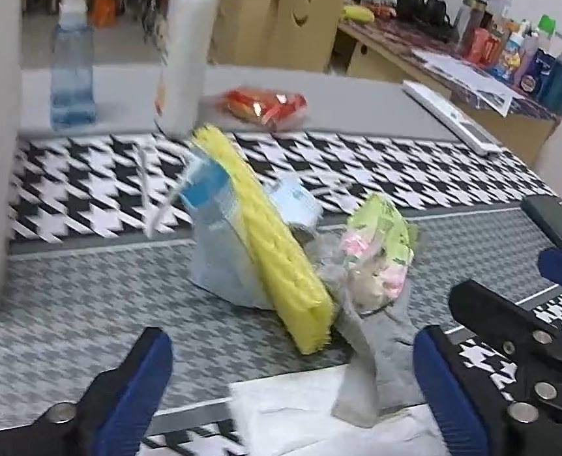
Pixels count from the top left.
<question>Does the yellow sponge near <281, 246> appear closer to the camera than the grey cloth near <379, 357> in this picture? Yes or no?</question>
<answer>yes</answer>
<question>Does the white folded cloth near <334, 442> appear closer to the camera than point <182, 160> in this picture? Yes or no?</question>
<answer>yes</answer>
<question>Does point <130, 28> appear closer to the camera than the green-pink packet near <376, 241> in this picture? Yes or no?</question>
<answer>no</answer>
